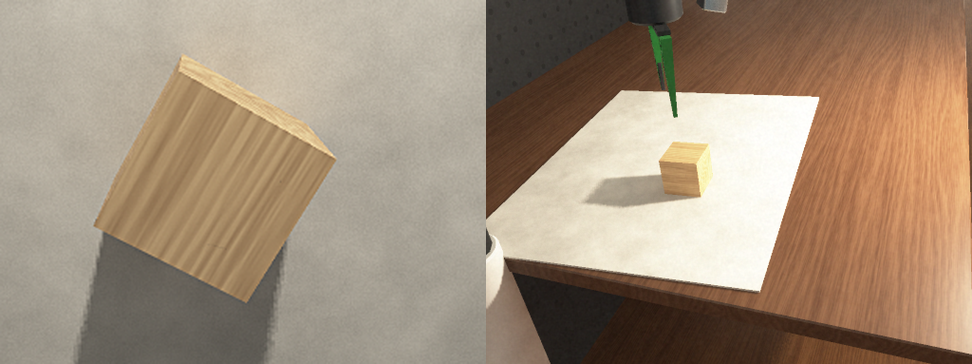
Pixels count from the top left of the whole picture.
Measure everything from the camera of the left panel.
Q1. depth from camera for the spot at pixel x=286, y=75
A1. 26.2 cm from the camera.

Q2. Is the cube at x=215, y=180 nearer to the point the photo was taken from than the spot at pixel x=132, y=125?
A2. yes

Q3. Less than 14 cm from the camera: is that where the spot at pixel x=425, y=103 is?
A3. no

Q4. How long would a straight line from the spot at pixel x=258, y=115 to the spot at pixel x=246, y=16 be?
A4. That's roughly 6.5 cm.

